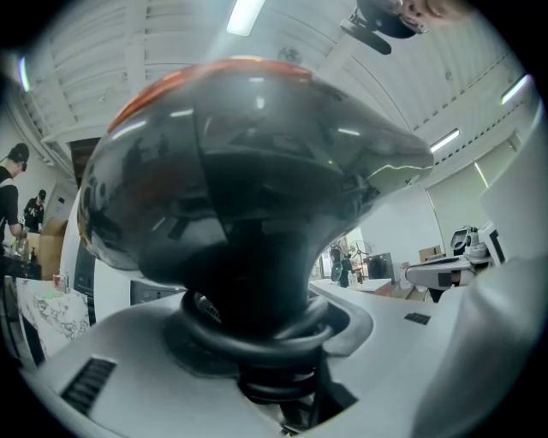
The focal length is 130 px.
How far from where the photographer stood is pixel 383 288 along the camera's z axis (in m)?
1.237

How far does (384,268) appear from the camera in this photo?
9.295ft

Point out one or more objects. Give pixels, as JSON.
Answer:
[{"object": "hair dryer", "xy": [249, 180]}]

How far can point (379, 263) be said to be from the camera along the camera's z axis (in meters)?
2.976
